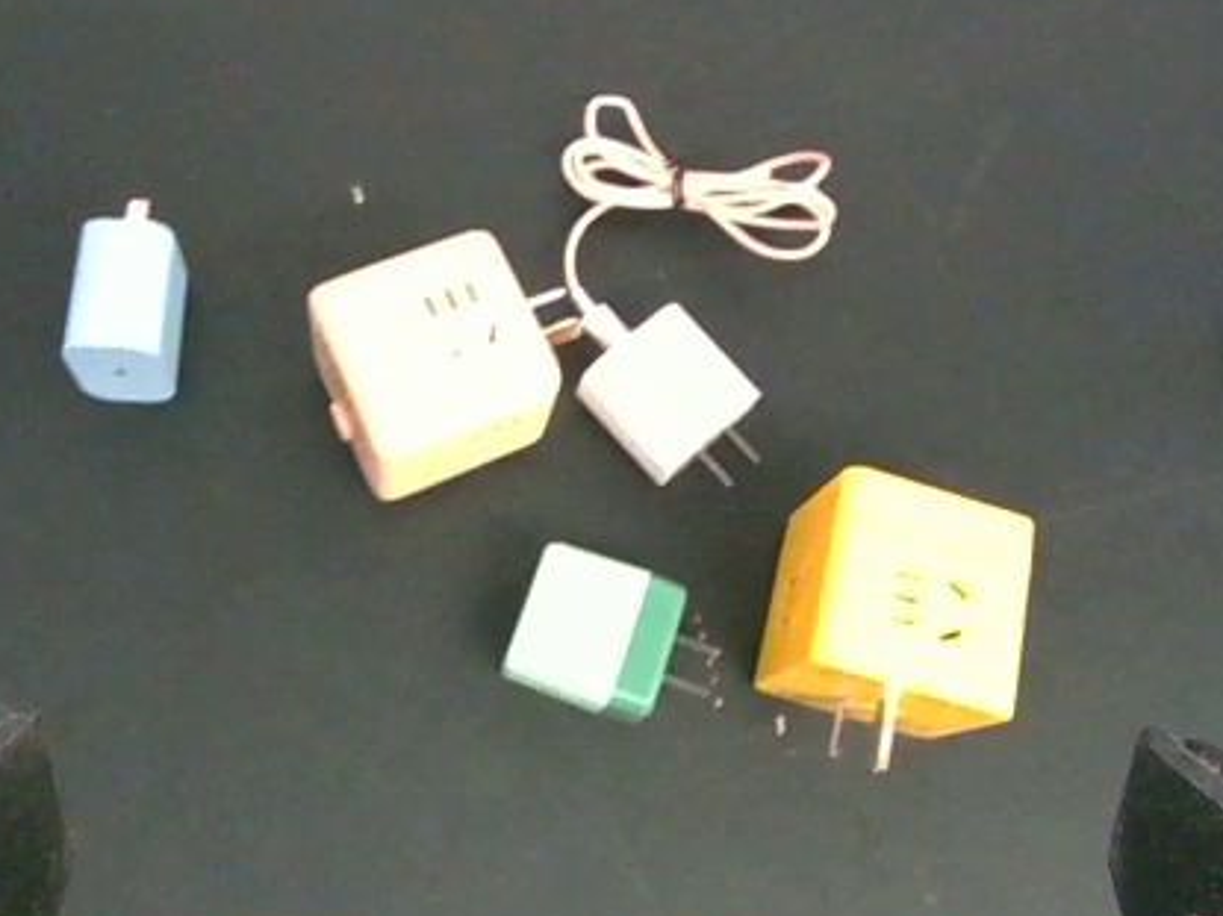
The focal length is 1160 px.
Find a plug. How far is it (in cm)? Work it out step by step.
Pixel: (664, 390)
Endpoints: (614, 438), (717, 346)
Size in the image = sqrt((717 - 614)^2 + (438 - 346)^2) = 138 px
Real size: about 4.5 cm
Distance = focal length * real size / size in the image = 1160 * 4.5 / 138 = 37.8 cm
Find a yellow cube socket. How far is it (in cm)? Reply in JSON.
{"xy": [900, 584], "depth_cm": 31.8}
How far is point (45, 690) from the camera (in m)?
0.33
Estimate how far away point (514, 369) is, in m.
0.33
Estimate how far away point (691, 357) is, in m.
0.37
